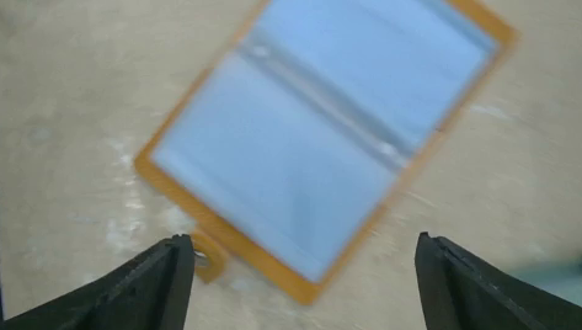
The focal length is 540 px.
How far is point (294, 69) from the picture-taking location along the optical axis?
238 mm

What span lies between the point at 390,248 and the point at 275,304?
0.194 feet

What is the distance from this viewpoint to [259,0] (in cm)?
24.7

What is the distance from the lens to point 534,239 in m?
0.243

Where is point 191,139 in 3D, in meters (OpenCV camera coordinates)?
(-0.044, -0.011, 0.241)

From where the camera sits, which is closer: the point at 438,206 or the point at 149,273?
the point at 149,273

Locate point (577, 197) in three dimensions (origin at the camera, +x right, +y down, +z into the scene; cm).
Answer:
(13.3, 1.5, 24.2)

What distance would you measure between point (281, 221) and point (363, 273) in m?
0.046

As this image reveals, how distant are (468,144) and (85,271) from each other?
0.187m

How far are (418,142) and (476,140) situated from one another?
29 mm

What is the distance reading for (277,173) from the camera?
23.9cm

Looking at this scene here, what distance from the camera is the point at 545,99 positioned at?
0.795 feet

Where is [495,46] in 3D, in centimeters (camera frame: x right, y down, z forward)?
(9.4, -5.4, 23.8)

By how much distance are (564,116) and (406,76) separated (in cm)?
7.7

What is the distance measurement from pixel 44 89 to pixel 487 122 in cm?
20.8

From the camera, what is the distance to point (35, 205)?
10.01 inches

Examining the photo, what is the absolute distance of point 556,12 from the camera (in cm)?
24.1

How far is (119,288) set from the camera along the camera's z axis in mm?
105

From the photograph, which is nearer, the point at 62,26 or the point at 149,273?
the point at 149,273

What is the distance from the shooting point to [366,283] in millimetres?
247
